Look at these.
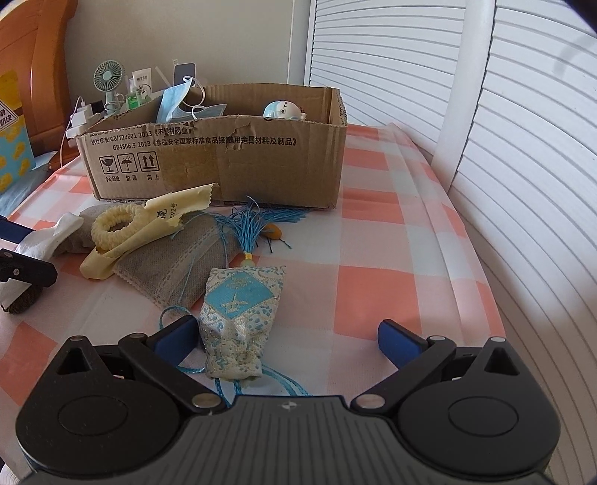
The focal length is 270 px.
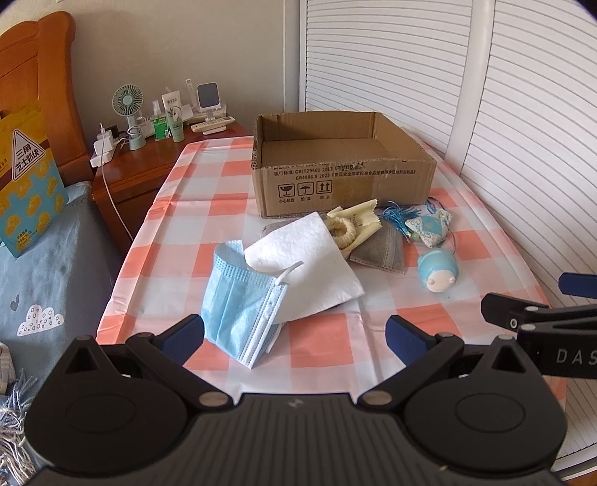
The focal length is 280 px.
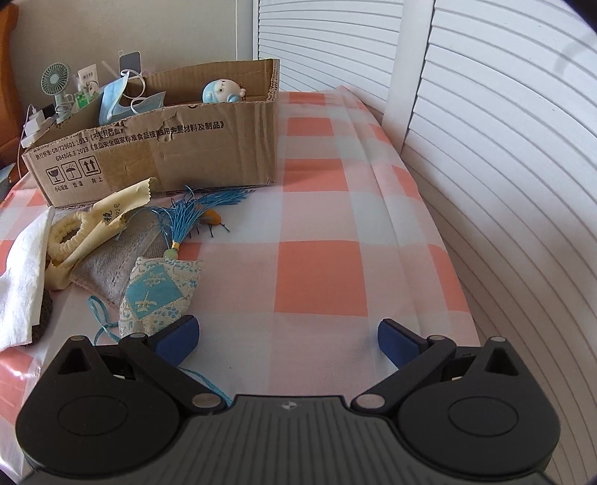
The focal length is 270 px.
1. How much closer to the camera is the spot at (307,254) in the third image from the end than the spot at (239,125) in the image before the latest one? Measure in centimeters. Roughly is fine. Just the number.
60
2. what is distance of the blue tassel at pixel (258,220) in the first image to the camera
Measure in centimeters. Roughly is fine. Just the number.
20
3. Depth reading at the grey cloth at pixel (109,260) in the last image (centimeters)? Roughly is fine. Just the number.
16
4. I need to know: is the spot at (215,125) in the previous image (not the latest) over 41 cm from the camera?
Yes.
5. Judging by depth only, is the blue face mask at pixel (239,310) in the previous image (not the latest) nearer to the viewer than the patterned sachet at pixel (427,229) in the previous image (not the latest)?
Yes.
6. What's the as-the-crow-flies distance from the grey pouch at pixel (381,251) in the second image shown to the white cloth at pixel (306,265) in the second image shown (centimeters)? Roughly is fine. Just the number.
9
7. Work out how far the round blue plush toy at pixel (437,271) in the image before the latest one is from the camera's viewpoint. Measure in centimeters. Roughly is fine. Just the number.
26
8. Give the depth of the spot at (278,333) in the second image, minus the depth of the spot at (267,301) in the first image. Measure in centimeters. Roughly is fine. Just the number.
10
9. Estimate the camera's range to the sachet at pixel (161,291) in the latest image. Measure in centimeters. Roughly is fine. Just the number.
14
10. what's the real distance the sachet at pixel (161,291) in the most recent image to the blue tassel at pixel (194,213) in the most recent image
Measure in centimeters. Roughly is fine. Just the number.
7
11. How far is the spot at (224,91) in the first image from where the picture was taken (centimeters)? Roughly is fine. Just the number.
38
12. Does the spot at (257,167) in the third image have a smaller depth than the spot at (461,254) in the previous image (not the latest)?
Yes.
